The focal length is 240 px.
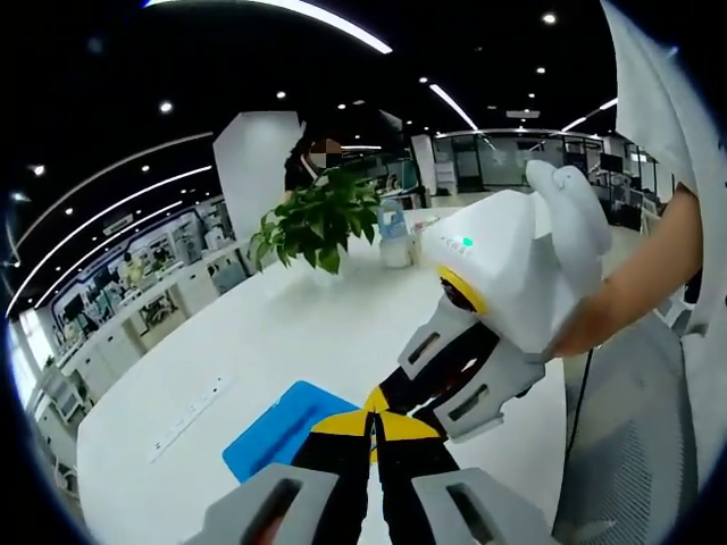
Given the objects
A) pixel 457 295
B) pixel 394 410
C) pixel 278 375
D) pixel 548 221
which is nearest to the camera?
pixel 548 221

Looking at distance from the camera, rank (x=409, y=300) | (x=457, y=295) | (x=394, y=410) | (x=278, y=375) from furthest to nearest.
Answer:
1. (x=409, y=300)
2. (x=278, y=375)
3. (x=394, y=410)
4. (x=457, y=295)

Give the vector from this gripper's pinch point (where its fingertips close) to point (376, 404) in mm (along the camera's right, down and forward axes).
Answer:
(-3, 19, 38)

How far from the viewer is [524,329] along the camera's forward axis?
0.07 metres

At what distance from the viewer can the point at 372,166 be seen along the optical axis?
474.3 centimetres

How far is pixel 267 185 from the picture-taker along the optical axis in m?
2.46

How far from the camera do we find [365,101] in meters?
3.07

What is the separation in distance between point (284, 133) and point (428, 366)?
3334 mm

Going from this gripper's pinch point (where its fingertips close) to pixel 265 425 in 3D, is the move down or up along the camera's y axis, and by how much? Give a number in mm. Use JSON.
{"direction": "down", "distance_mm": 118}

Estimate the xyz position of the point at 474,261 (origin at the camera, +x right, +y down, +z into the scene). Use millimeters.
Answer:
(33, -11, 76)

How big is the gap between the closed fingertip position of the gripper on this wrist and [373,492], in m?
0.18

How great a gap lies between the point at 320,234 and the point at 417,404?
439 millimetres

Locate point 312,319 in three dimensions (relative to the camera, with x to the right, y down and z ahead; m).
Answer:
(-0.153, 0.065, 0.569)

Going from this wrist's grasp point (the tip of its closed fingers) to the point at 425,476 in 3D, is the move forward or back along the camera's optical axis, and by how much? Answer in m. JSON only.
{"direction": "back", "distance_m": 0.063}

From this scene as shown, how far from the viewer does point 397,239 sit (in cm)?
68.9

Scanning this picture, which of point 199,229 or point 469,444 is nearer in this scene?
point 469,444

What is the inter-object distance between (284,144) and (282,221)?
270.9cm

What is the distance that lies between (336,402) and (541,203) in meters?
0.29

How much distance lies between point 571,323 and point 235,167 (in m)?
3.35

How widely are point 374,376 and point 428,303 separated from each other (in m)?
0.23

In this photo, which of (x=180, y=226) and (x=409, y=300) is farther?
(x=180, y=226)

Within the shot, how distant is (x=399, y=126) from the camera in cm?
166.8

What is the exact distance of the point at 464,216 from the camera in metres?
0.09

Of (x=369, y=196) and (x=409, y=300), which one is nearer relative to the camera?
(x=409, y=300)

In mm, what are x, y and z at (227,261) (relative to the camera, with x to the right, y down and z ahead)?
(-2462, -519, 3419)

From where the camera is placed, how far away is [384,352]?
415mm

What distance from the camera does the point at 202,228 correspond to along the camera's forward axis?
395.1 cm
